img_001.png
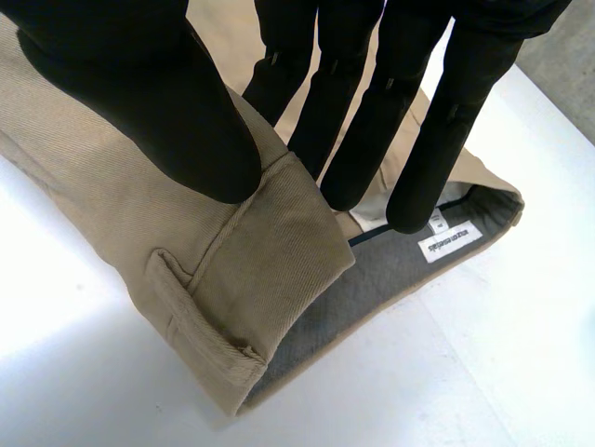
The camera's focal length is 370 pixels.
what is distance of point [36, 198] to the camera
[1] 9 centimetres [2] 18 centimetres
2
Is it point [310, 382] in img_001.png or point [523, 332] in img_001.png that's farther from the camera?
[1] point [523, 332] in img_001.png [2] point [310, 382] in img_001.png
1
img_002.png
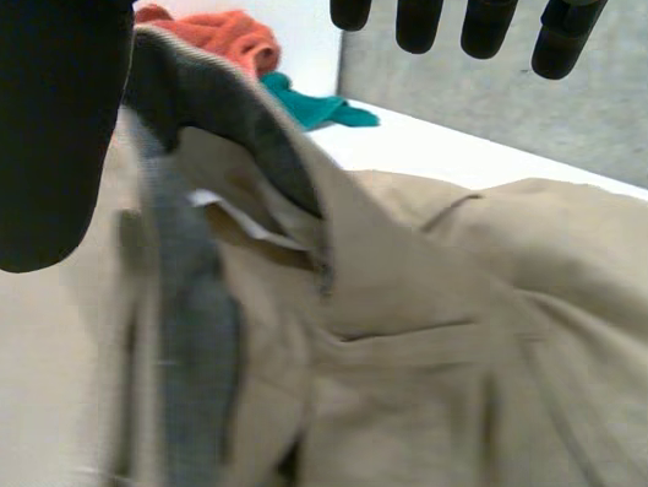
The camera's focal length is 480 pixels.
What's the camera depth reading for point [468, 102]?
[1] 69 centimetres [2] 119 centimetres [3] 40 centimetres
1
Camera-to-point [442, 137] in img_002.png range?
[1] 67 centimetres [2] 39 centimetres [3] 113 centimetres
1
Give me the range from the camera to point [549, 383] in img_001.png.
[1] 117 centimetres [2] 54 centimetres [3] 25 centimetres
3
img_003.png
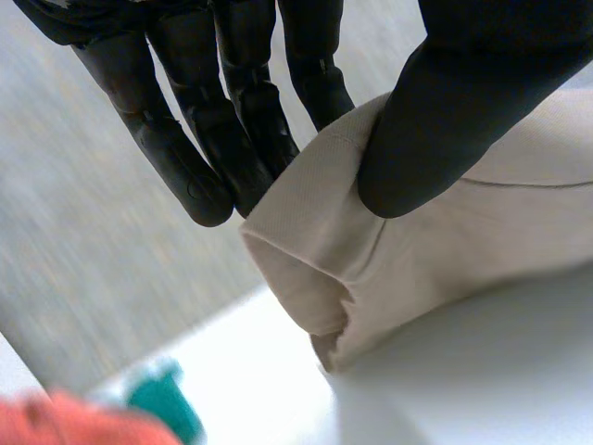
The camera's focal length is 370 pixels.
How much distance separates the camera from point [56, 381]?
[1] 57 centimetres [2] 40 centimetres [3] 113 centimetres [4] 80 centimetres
1
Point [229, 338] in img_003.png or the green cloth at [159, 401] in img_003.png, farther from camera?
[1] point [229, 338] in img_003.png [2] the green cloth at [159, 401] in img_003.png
1
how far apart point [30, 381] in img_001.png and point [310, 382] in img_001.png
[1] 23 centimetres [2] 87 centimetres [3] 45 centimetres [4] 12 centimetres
4
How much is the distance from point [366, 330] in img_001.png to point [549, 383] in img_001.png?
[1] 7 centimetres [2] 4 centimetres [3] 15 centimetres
3
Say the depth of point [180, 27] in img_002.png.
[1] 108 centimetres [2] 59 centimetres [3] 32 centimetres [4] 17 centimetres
2
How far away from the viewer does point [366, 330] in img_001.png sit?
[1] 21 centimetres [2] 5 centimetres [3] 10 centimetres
1
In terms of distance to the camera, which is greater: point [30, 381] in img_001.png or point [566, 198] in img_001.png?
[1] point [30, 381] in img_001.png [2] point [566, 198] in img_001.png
2
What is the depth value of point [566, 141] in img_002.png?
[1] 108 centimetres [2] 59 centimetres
2
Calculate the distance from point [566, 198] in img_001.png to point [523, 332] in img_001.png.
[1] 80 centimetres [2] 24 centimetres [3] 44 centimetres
2
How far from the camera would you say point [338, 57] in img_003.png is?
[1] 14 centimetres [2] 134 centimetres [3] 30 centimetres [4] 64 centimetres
4
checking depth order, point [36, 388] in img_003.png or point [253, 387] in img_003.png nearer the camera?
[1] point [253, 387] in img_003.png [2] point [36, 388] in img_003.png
1
